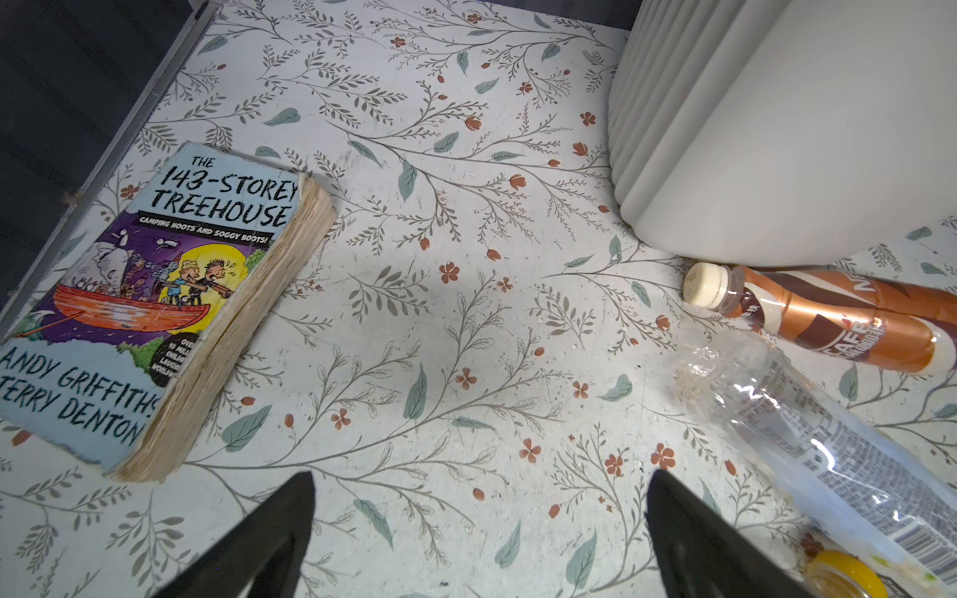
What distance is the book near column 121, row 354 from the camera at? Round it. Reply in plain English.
Its depth is about 20 cm.

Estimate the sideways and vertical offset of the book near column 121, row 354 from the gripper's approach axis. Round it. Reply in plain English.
The gripper should go 21 cm left and 3 cm down.

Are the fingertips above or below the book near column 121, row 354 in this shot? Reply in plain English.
In the shot, the fingertips are below the book near column 121, row 354.

